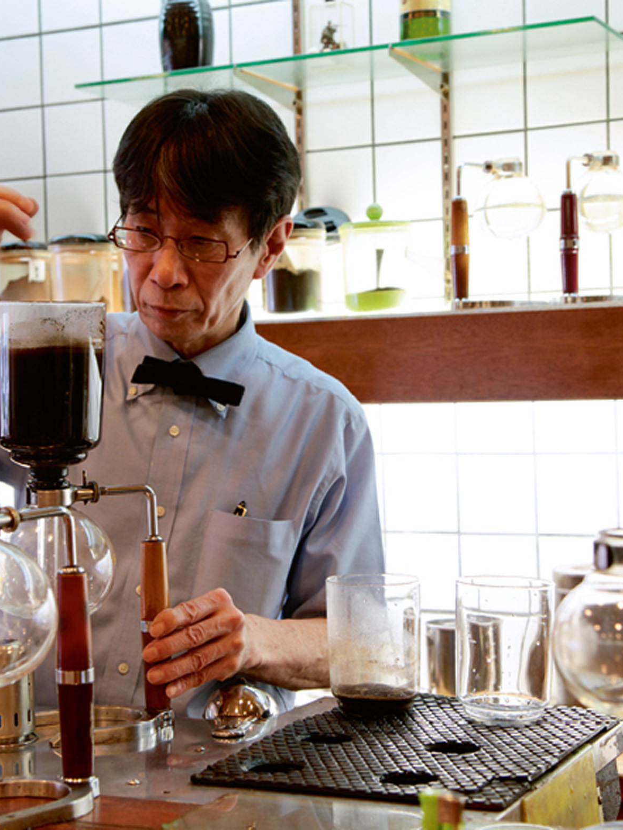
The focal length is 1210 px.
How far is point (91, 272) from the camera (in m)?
2.488
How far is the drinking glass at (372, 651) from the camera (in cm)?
129.2
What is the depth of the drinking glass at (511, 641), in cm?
125.6
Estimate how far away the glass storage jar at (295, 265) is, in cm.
235.7
